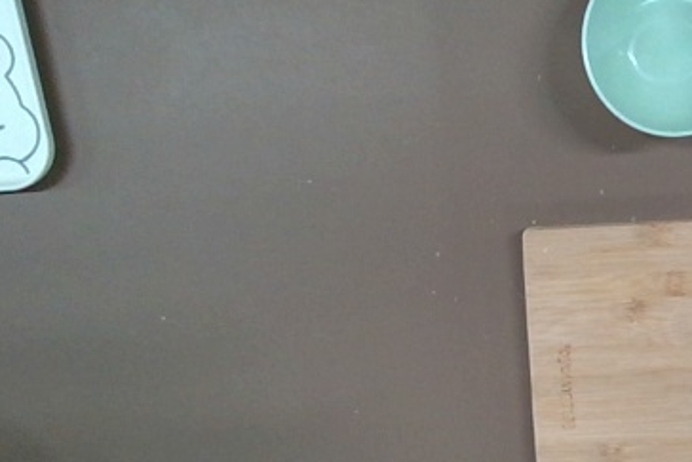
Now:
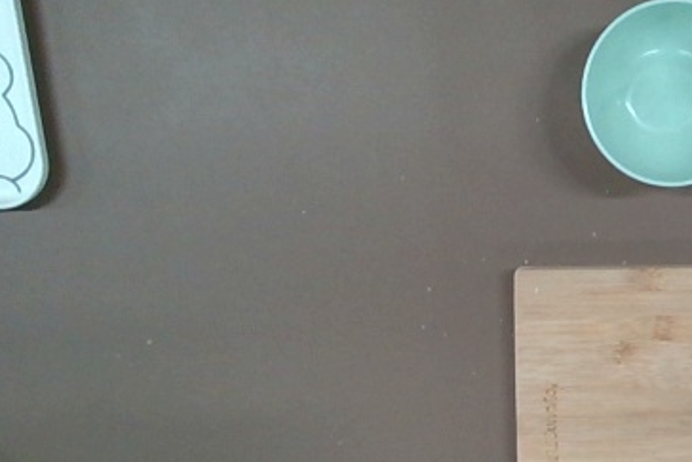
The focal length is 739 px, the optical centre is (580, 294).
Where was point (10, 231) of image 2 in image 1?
[20, 212]
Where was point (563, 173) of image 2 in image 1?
[568, 131]
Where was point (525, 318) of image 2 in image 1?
[535, 279]
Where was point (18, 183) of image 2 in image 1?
[25, 164]
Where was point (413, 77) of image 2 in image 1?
[412, 38]
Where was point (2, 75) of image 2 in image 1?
[4, 56]
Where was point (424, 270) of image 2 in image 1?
[432, 235]
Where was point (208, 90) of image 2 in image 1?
[207, 62]
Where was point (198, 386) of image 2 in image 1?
[214, 361]
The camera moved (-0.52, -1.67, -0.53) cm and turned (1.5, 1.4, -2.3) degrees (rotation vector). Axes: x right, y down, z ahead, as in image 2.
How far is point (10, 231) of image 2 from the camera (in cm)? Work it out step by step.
Same point in image 1: (20, 212)
Lens distortion: too large to triangulate
Estimated depth ~ 53.8 cm
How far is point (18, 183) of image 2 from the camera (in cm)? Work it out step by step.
Same point in image 1: (25, 164)
Lens distortion: too large to triangulate
Estimated depth ~ 52.4 cm
